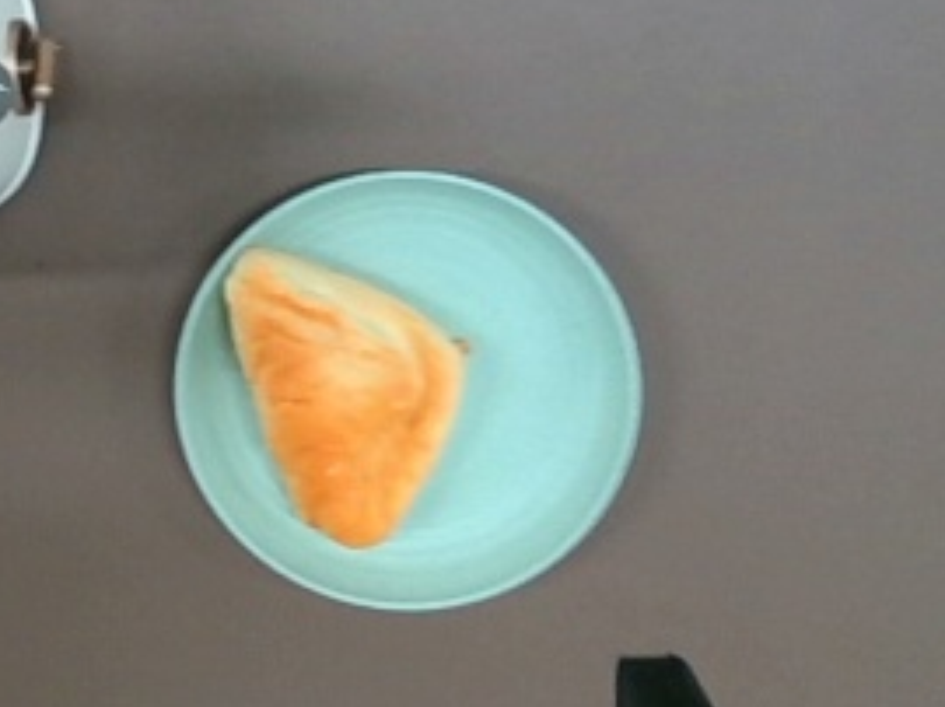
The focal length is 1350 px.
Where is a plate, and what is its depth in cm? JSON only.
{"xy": [484, 260], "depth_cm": 58.4}
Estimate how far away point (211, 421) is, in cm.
59.9
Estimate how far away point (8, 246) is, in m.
0.604
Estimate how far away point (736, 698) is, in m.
0.622
